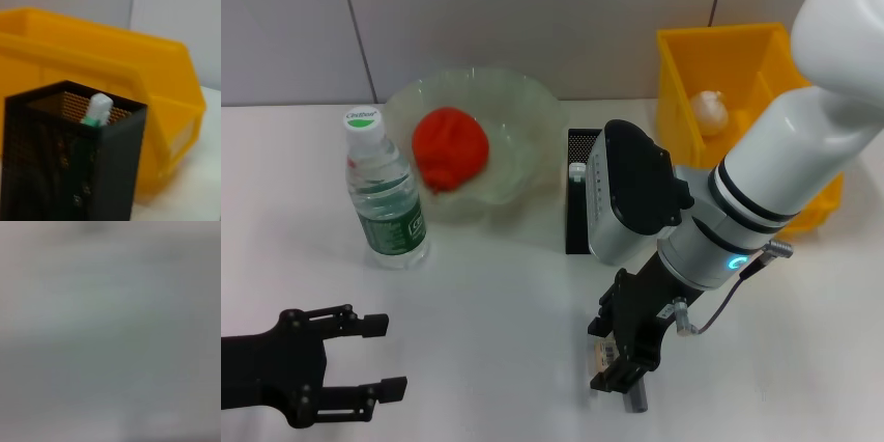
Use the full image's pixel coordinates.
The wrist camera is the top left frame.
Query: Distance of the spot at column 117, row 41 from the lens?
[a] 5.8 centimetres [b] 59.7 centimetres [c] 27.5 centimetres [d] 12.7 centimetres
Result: [b]
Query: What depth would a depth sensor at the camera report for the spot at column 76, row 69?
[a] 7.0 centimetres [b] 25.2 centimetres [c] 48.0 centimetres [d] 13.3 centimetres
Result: [c]
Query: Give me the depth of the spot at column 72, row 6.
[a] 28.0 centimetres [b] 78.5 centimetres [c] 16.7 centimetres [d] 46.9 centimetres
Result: [b]
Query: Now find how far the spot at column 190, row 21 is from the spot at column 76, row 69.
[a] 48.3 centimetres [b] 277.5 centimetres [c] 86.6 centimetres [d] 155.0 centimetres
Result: [a]
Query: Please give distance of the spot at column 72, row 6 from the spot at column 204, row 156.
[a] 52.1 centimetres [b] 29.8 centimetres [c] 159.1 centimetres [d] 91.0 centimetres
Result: [b]
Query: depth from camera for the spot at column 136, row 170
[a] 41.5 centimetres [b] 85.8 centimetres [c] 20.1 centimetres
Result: [a]
